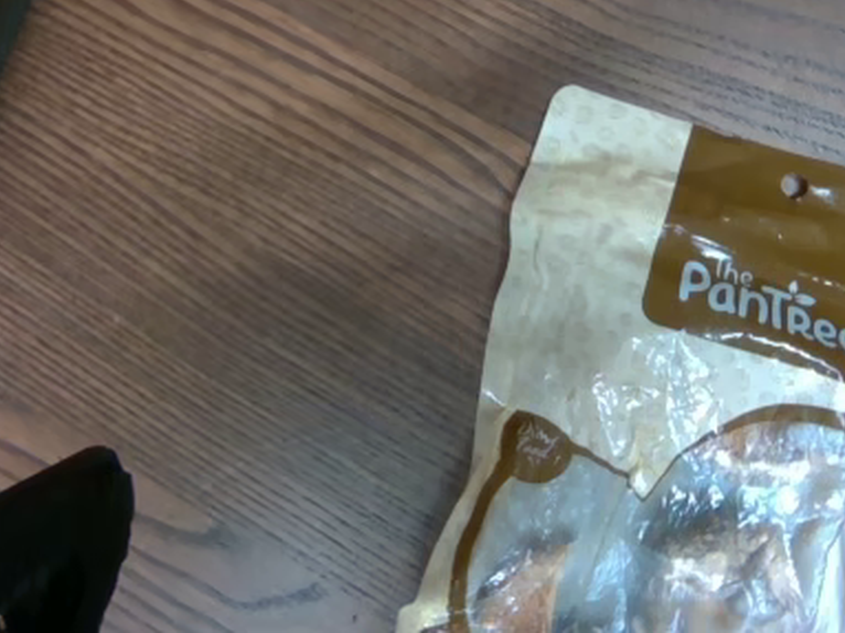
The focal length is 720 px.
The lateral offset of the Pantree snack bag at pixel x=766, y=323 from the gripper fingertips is 7.5 centimeters to the right.
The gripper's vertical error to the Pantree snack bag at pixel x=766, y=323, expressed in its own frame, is 3.5 centimeters down.
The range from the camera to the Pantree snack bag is 19.6 centimeters.
